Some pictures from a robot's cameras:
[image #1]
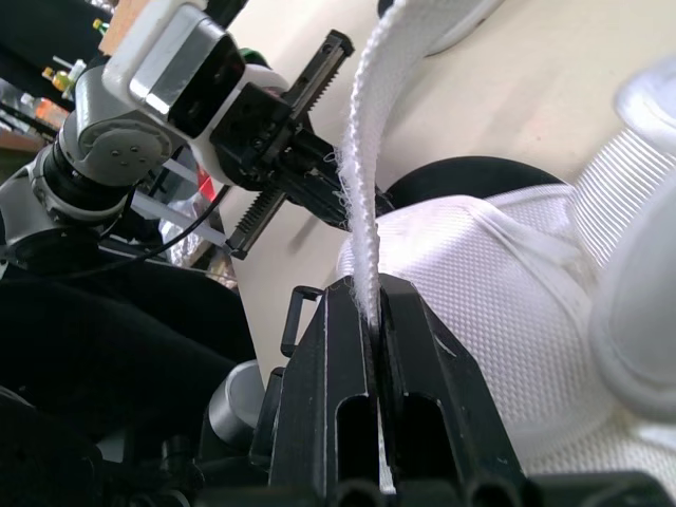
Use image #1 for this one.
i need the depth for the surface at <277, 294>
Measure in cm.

Approximately 27.0 cm

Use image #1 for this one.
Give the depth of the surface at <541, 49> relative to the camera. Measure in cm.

Approximately 20.3 cm

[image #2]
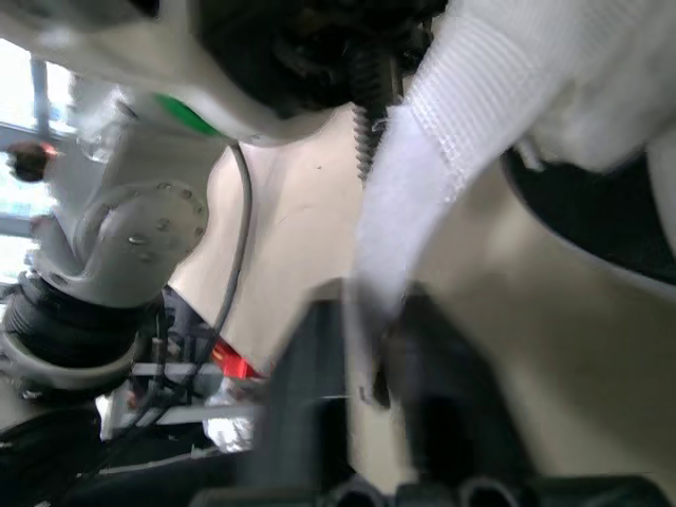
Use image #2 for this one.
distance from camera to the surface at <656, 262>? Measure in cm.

Approximately 8.6 cm

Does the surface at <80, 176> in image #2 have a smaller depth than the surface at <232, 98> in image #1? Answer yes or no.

Yes

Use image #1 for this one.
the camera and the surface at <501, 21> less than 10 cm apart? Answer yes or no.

No

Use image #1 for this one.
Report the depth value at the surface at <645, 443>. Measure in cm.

Approximately 9.9 cm

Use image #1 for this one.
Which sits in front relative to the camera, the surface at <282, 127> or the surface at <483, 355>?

The surface at <483, 355>

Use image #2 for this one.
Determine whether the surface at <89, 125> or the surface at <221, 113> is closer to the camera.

The surface at <221, 113>

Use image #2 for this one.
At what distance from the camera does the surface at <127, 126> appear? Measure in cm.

Approximately 12.9 cm

